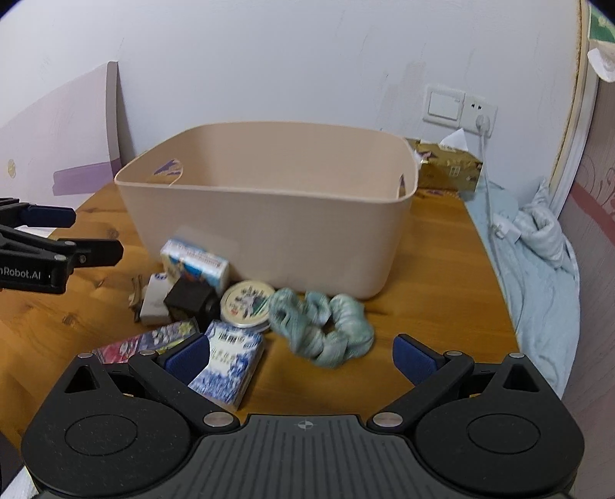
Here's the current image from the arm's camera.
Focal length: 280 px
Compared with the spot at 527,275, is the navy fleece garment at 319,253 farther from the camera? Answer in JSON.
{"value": null}

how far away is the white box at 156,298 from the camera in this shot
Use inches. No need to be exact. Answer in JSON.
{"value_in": 10}

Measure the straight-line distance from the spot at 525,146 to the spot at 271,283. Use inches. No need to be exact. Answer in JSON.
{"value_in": 27}

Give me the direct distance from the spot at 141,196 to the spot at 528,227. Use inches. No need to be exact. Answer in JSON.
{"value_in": 25}

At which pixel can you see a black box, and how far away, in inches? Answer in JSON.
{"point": [190, 301], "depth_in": 9}

